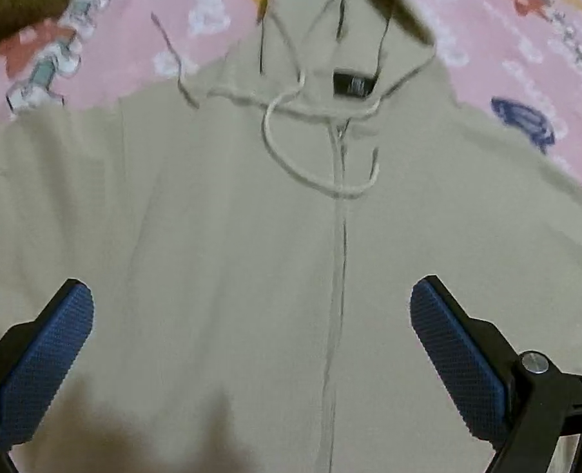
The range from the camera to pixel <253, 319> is 12.7 inches.
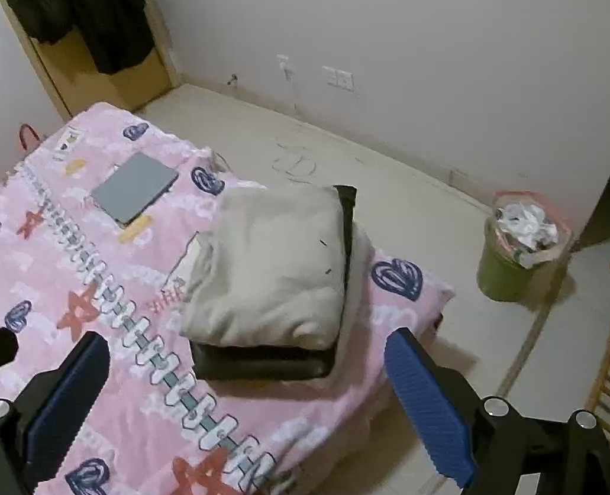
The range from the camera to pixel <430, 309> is 26.7 inches.
